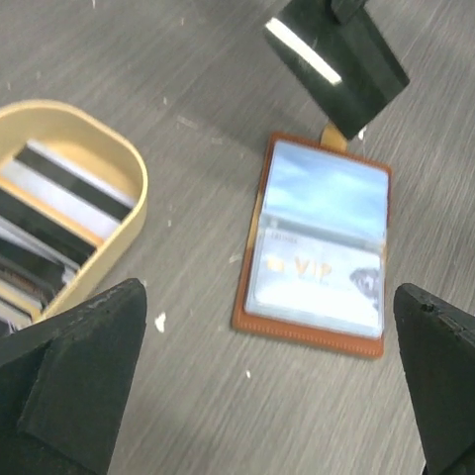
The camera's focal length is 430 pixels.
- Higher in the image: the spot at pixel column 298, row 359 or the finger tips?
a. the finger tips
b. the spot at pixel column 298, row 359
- a
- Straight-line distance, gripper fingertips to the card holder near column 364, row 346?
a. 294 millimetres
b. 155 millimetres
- b
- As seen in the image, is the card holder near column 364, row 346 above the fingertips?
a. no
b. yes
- a
